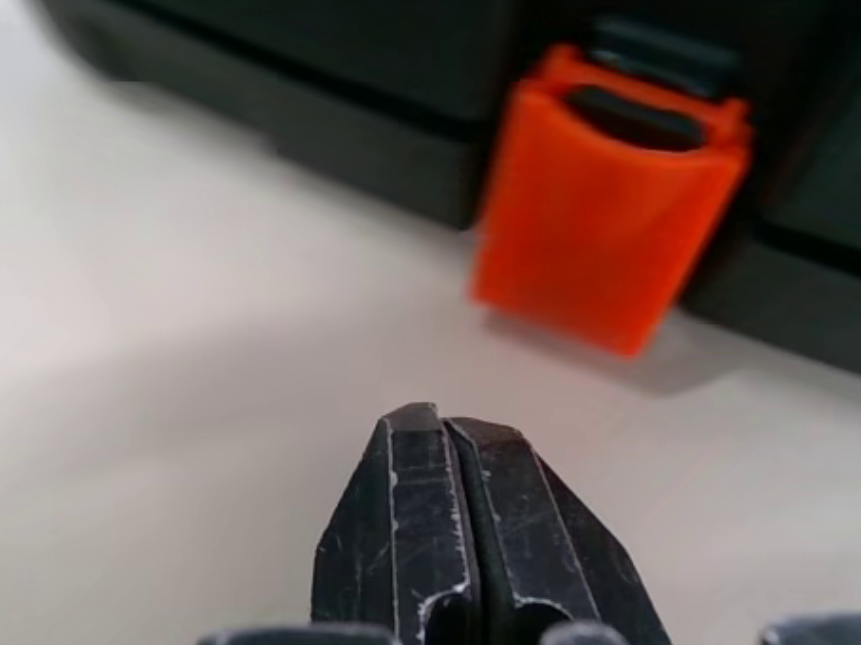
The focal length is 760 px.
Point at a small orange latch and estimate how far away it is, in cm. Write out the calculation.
Pixel: (607, 202)
Edges: (563, 331), (646, 82)
Size in the image = √((646 - 563)² + (331 - 82)²) = 262 px
True size ≈ 3.5 cm
Distance from the camera = focal length × true size / size in the image = 760 × 3.5 / 262 = 10.2 cm
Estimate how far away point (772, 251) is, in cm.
9.7
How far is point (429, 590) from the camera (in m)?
0.06
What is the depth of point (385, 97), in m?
0.10
